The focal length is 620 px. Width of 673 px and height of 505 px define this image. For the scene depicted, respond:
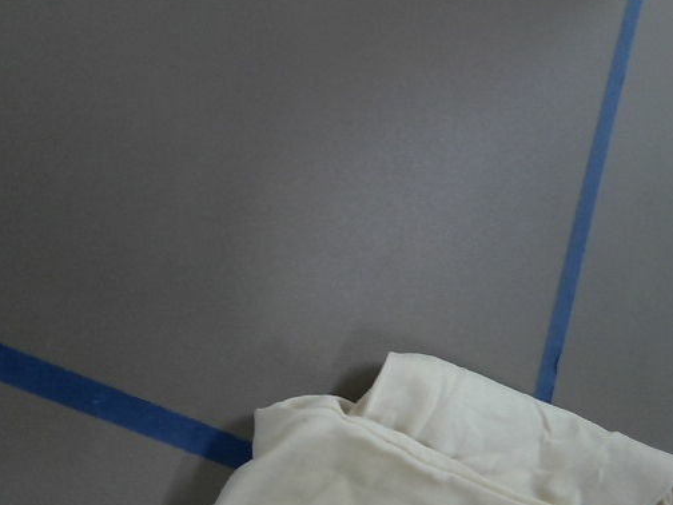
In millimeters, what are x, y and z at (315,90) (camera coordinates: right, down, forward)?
(-8, -65, 254)

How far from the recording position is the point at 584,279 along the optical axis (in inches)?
11.55

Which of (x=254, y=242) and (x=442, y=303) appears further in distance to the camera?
(x=442, y=303)

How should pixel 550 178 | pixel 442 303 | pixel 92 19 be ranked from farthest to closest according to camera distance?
pixel 550 178 > pixel 442 303 > pixel 92 19

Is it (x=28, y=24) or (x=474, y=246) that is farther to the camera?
(x=474, y=246)

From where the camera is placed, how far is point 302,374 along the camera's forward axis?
22.3 cm

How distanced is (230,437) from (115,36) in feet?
0.479

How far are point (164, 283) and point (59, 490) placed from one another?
7.1 cm

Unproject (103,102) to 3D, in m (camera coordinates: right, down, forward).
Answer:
(-0.080, -0.052, 0.217)

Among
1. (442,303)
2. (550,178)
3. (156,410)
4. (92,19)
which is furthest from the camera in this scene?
(550,178)

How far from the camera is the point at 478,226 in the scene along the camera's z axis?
273 millimetres

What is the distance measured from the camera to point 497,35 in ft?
1.000

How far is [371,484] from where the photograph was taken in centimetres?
20.6

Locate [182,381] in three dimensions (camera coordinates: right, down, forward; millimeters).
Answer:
(-51, 43, 206)

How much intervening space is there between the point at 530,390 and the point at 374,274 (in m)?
0.087

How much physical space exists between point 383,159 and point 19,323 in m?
0.149

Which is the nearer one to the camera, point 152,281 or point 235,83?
point 152,281

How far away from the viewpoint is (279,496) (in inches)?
7.68

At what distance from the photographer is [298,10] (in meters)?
0.260

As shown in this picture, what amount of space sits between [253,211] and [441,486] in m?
0.120

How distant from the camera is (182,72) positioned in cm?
23.2

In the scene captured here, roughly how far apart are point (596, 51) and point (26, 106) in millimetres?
277

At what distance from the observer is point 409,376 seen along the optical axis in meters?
0.226
